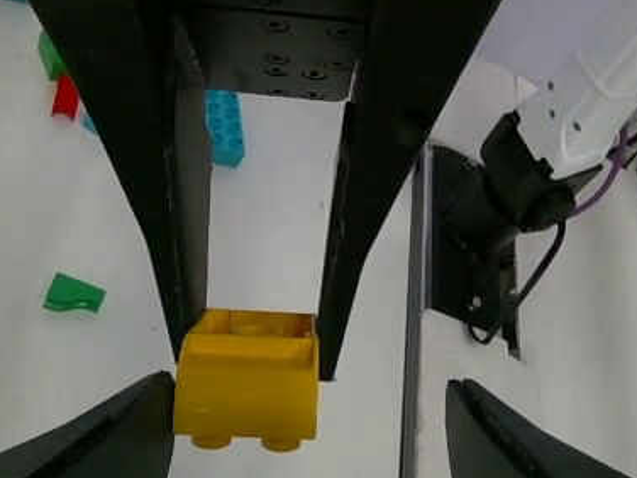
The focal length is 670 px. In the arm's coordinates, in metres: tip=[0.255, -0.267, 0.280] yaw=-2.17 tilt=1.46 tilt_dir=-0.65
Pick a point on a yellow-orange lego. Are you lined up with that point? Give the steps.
Yellow-orange lego: pixel (248, 365)
Where the gripper would land if lowered vertically: (308, 389)
Gap right in the picture ≈ -0.014 m
Gap up in the picture ≈ 0.003 m
Picture right, in the arm's axes = (cos(yaw), sin(yaw)) = (cos(-2.17), sin(-2.17)) = (-0.564, -0.826)
Picture up, in the arm's axes = (-sin(yaw), cos(yaw)) = (0.826, -0.564)
Move = gap right × picture right + gap up × picture up = -0.014 × (-0.564, -0.826) + 0.003 × (0.826, -0.564) = (0.010, 0.010) m
Goal = tip + move = (0.255, -0.267) + (0.010, 0.010) = (0.265, -0.257) m
Distance to move = √(0.010² + 0.010²) = 0.014 m
Lined up (within 0.02 m)? 0.014 < 0.02, so yes
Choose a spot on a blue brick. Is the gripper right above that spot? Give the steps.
Blue brick: pixel (226, 141)
Where the gripper would land if lowered vertically: (308, 389)
Gap right in the picture ≈ 0.029 m (as if seen from straight overhead; perspective puts the point's pixel left of the landing spot)
Gap up in the picture ≈ 0.323 m
Picture right, in the arm's axes = (cos(yaw), sin(yaw)) = (cos(-2.17), sin(-2.17)) = (-0.564, -0.826)
Picture up, in the arm's axes = (-sin(yaw), cos(yaw)) = (0.826, -0.564)
Move = gap right × picture right + gap up × picture up = 0.029 × (-0.564, -0.826) + 0.323 × (0.826, -0.564) = (0.250, -0.206) m
Goal = tip + move = (0.255, -0.267) + (0.250, -0.206) = (0.505, -0.473) m
Distance to move = √(0.250² + (-0.206)²) = 0.324 m
Lined up (within 0.02 m)? 0.324 ≥ 0.02, so no
